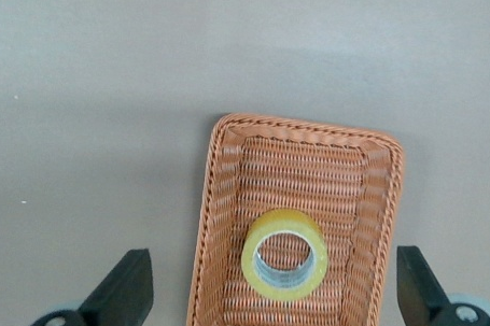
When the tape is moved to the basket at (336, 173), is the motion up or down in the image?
up
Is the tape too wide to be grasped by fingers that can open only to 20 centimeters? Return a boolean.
false
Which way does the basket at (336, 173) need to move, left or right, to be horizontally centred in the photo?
left
